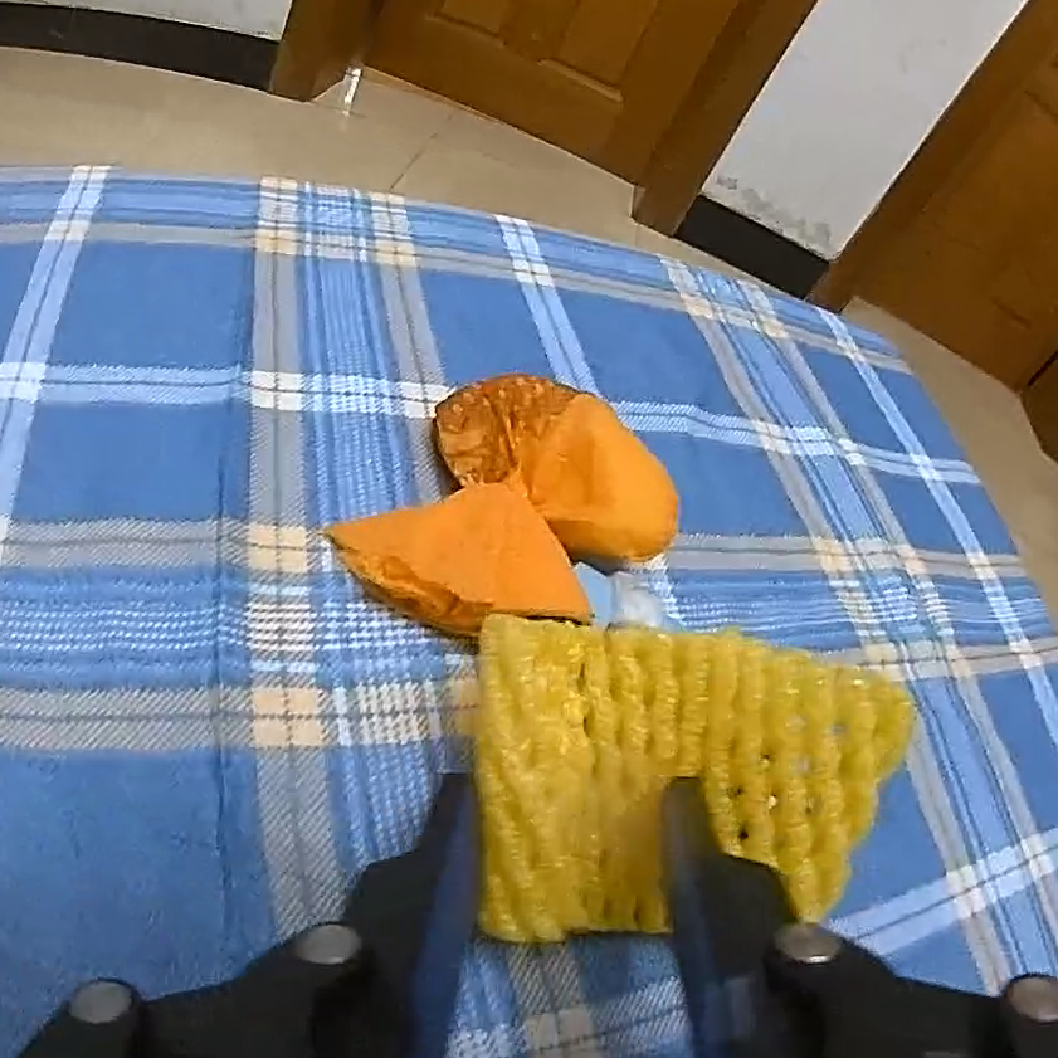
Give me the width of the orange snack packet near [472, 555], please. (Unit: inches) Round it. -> 1 inch
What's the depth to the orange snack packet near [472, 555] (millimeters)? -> 149 millimeters
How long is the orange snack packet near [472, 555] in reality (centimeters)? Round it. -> 4 centimeters
